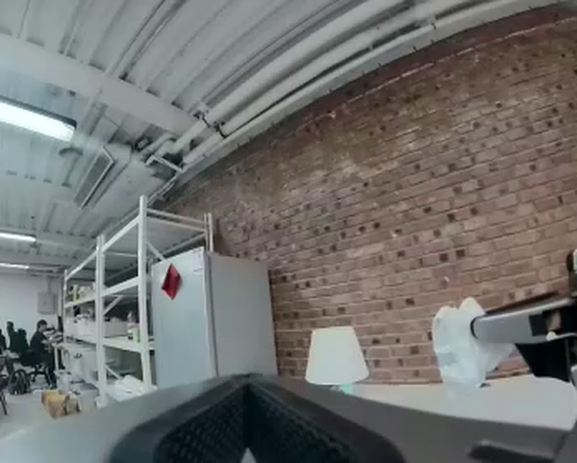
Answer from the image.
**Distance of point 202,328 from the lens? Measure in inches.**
41.6 inches

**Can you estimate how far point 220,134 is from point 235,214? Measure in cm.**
63.0 centimeters

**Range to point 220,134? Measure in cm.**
182.1 centimeters

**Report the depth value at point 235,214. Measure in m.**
1.952 meters

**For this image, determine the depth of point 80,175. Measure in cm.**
237.3 centimeters

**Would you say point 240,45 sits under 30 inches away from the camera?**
no

